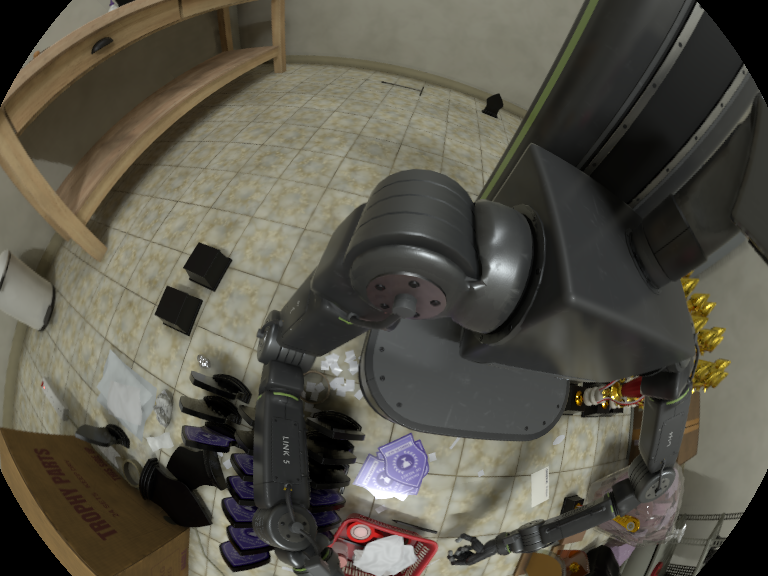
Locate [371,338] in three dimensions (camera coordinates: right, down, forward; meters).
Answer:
(-0.020, 0.082, 0.410)

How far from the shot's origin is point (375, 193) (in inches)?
7.39

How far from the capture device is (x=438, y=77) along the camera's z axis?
4.797 feet

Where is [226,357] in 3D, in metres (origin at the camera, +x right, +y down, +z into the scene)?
(-0.418, 0.184, 0.573)

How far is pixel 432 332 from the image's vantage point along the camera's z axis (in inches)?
16.85

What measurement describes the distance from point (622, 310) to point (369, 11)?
220.3cm

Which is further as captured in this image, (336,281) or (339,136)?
(339,136)

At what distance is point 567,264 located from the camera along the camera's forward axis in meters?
0.122

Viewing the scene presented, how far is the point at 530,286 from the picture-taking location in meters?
0.152

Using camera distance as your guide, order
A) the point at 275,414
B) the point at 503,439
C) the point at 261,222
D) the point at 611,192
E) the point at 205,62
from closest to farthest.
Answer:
the point at 611,192 < the point at 275,414 < the point at 503,439 < the point at 261,222 < the point at 205,62

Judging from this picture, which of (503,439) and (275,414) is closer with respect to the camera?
(275,414)

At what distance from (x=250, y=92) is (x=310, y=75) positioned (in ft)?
1.511

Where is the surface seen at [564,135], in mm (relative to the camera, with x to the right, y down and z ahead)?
(182, -154, 180)

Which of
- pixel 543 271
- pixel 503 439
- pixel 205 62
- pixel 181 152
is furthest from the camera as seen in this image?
pixel 205 62

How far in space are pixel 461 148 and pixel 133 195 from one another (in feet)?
5.375

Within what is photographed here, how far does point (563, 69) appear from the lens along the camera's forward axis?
0.468ft

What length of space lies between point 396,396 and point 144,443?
0.769 metres

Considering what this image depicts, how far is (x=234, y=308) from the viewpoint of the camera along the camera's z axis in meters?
0.631

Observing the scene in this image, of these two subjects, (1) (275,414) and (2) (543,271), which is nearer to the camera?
(2) (543,271)

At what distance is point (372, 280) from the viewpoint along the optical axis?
0.162 metres

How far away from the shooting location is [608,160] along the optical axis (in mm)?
175

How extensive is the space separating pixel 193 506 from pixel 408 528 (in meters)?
0.567

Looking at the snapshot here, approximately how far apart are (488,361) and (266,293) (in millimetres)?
610
